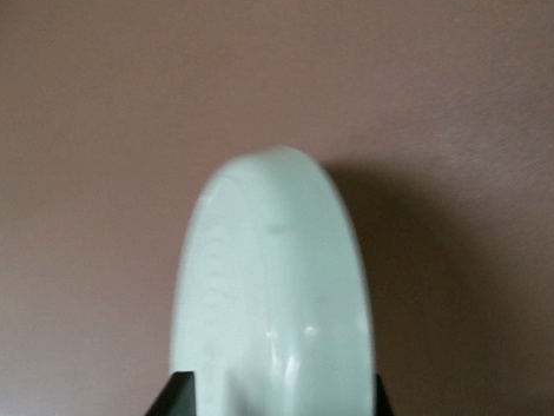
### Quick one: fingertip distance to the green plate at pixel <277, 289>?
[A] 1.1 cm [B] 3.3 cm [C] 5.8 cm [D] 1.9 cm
[C] 5.8 cm

